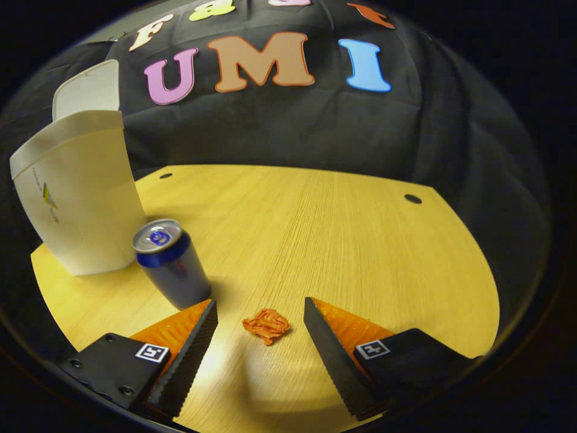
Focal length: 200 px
Operator: Find the distance between pixel column 112, row 225 and the pop can near column 170, row 263.
[A] 18.7 centimeters [B] 10.0 centimeters [C] 5.4 centimeters [D] 2.9 centimeters
Robot: [A] 18.7 centimeters
Operator: Out of the crumpled paper near column 266, row 325 and the pop can near column 170, row 263, which is closer in?
[A] the crumpled paper [B] the pop can
Robot: [B] the pop can
Operator: How far into the scene is the table near column 333, row 228, counting from the camera?
[A] 35.0 centimeters [B] 87.1 centimeters [C] 55.2 centimeters [D] 22.2 centimeters
Robot: [A] 35.0 centimeters
Operator: Give me the range from the camera to pixel column 298, row 140.
[A] 46.6 centimeters [B] 20.3 centimeters [C] 70.5 centimeters [D] 30.7 centimeters
Robot: [C] 70.5 centimeters
Operator: Does the gap between the lens and pixel column 366, row 193 exceed 100 centimeters?
[A] No [B] Yes
Robot: [A] No
Operator: what depth is pixel column 132, row 329 at
[A] 9.2 centimeters [B] 14.4 centimeters [C] 5.9 centimeters
Robot: [B] 14.4 centimeters
Operator: If you measured from the camera, would pixel column 112, row 225 or pixel column 149, row 313 be closer?
[A] pixel column 112, row 225 [B] pixel column 149, row 313
Robot: [B] pixel column 149, row 313
Operator: Depth of pixel column 208, row 180 from the viewer?
[A] 111.0 centimeters [B] 30.9 centimeters [C] 58.6 centimeters [D] 16.3 centimeters
Robot: [C] 58.6 centimeters
